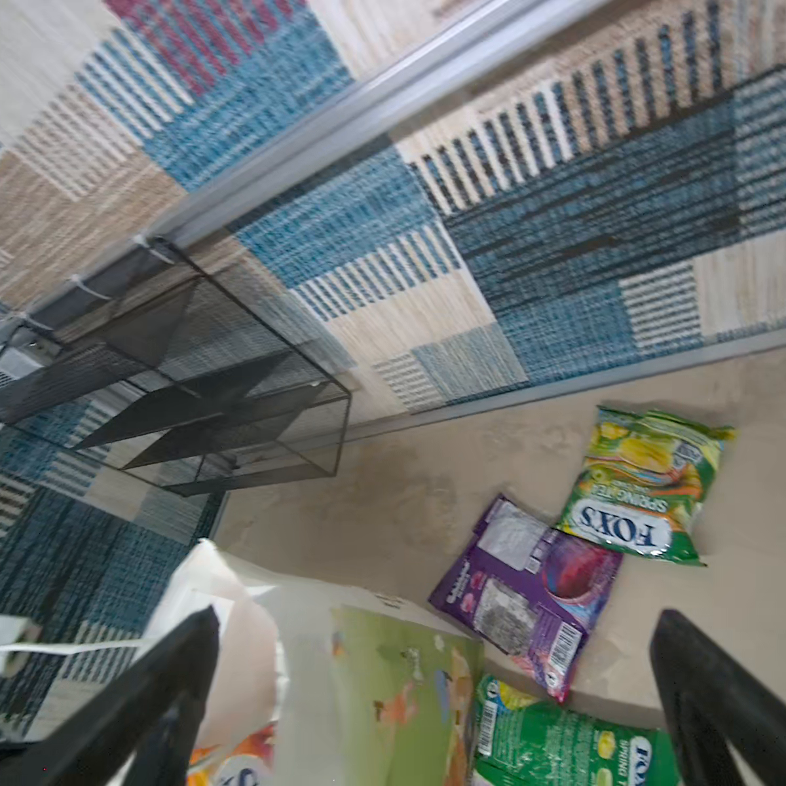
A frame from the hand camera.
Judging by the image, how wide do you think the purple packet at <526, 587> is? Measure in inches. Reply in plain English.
The purple packet at <526, 587> has a width of 5.8 in.
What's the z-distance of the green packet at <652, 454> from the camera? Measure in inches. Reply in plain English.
In camera coordinates, the green packet at <652, 454> has a depth of 17.0 in.
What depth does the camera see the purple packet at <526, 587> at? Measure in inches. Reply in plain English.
From the viewpoint of this photo, the purple packet at <526, 587> is 16.8 in away.
